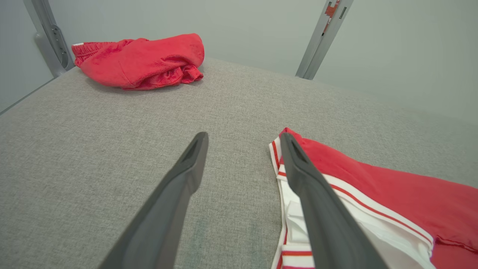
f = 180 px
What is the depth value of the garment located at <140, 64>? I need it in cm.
25.6 cm
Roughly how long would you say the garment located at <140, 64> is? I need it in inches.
7.2 in
